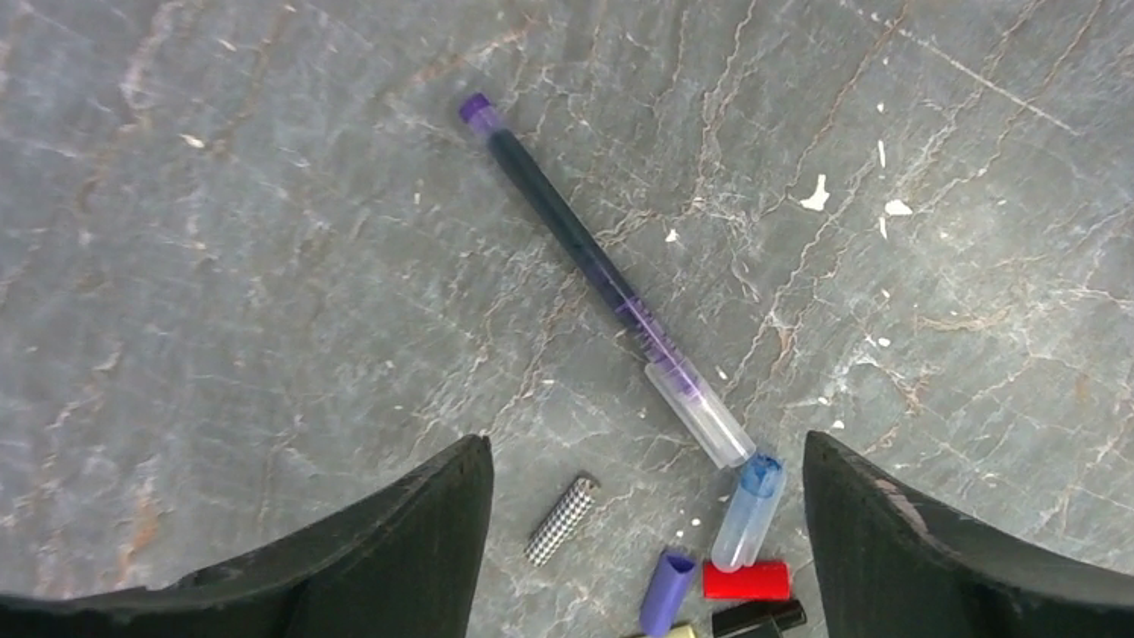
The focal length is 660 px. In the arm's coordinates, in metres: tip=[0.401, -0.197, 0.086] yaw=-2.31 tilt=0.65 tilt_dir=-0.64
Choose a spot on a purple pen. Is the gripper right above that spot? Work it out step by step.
Purple pen: pixel (677, 380)
Spot straight below the gripper: (662, 376)
Gap right in the picture ≈ 0.005 m
Gap up in the picture ≈ -0.001 m
Picture right, in the arm's axes = (cos(yaw), sin(yaw)) = (cos(-2.31), sin(-2.31)) = (-0.674, -0.739)
Picture up, in the arm's axes = (-sin(yaw), cos(yaw)) = (0.739, -0.674)
Move = gap right × picture right + gap up × picture up = 0.005 × (-0.674, -0.739) + (-0.001) × (0.739, -0.674) = (-0.004, -0.003) m
New position = tip + move = (0.401, -0.197) + (-0.004, -0.003) = (0.397, -0.200) m
Distance to move = √((-0.004)² + (-0.003)²) = 0.005 m
Lined up (within 0.02 m)? 0.005 < 0.02, so yes
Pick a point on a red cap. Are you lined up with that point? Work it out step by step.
Red cap: pixel (762, 581)
Spot straight below the gripper: (662, 376)
Gap right in the picture ≈ 0.035 m
Gap up in the picture ≈ -0.075 m
Picture right, in the arm's axes = (cos(yaw), sin(yaw)) = (cos(-2.31), sin(-2.31)) = (-0.674, -0.739)
Picture up, in the arm's axes = (-sin(yaw), cos(yaw)) = (0.739, -0.674)
Move = gap right × picture right + gap up × picture up = 0.035 × (-0.674, -0.739) + (-0.075) × (0.739, -0.674) = (-0.079, 0.025) m
New position = tip + move = (0.401, -0.197) + (-0.079, 0.025) = (0.322, -0.172) m
Distance to move = √((-0.079)² + 0.025²) = 0.083 m
Lined up (within 0.02 m)? 0.083 ≥ 0.02, so no
